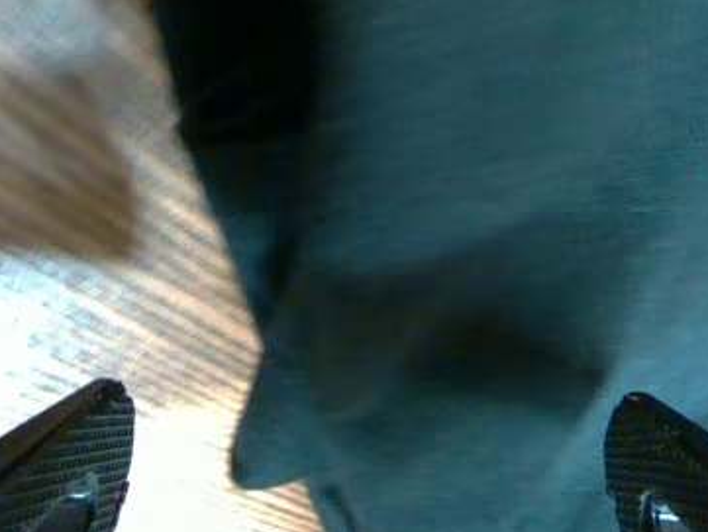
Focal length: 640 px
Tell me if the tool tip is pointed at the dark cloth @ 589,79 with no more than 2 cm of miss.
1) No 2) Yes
1)
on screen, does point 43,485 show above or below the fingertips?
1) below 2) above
1)
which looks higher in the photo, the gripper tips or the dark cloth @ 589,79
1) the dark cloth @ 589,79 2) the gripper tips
1)
